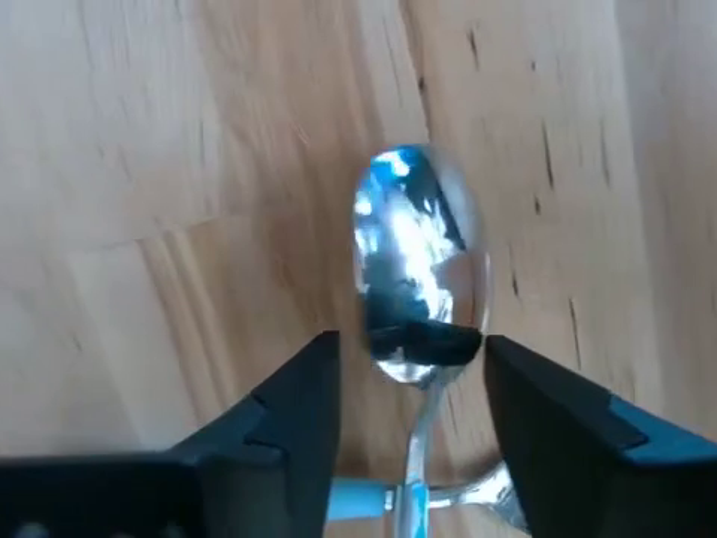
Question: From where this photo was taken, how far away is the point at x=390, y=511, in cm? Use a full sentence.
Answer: The picture puts the point at x=390, y=511 at a depth of 12.7 centimeters.

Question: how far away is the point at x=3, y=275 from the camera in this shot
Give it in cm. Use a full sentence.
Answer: The z-distance from the camera to the point at x=3, y=275 is 11.4 centimeters.

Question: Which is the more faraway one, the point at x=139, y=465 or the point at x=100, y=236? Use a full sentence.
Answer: In terms of distance to the camera, between the point at x=139, y=465 and the point at x=100, y=236 the larger belongs to the point at x=100, y=236.

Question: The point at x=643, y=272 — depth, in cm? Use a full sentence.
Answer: From the viewpoint of this photo, the point at x=643, y=272 is 11.5 centimeters away.

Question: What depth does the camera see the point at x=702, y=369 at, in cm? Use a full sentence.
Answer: Looking through the camera, the point at x=702, y=369 is about 12.1 centimeters away.

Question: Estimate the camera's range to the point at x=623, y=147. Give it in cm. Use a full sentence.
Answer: The point at x=623, y=147 is at a depth of 10.9 centimeters.

